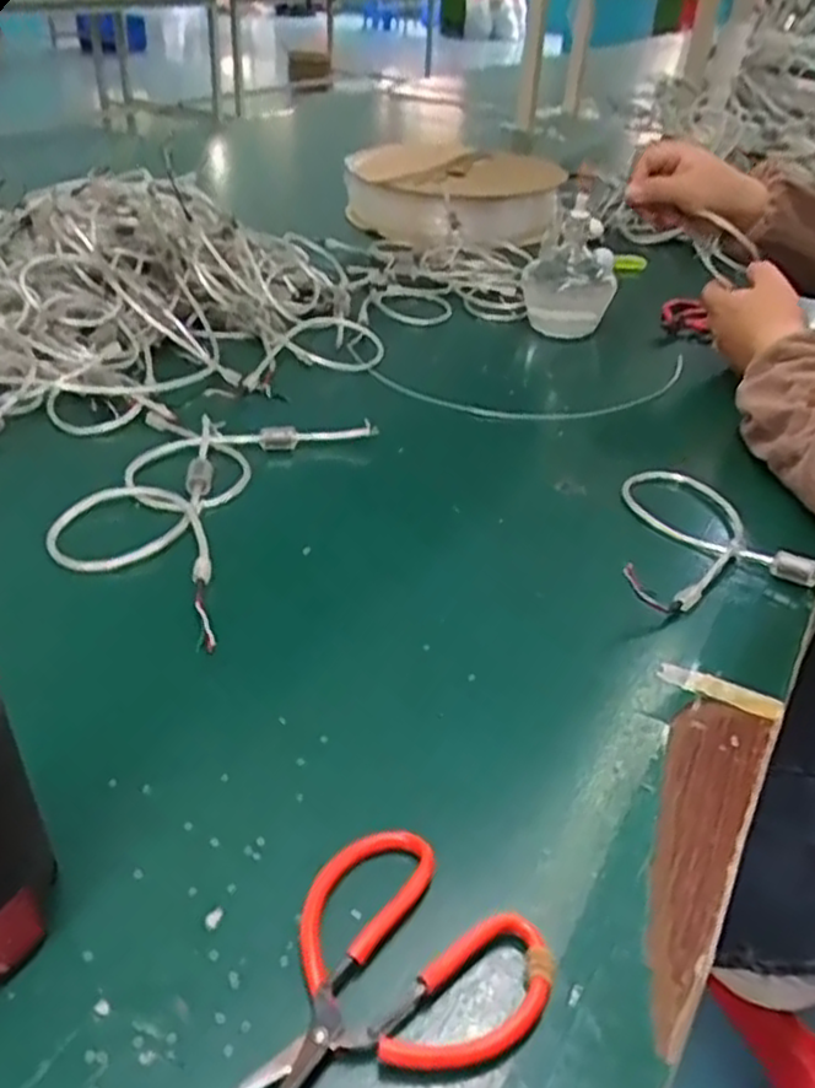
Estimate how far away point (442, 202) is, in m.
1.052
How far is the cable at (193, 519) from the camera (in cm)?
56.2
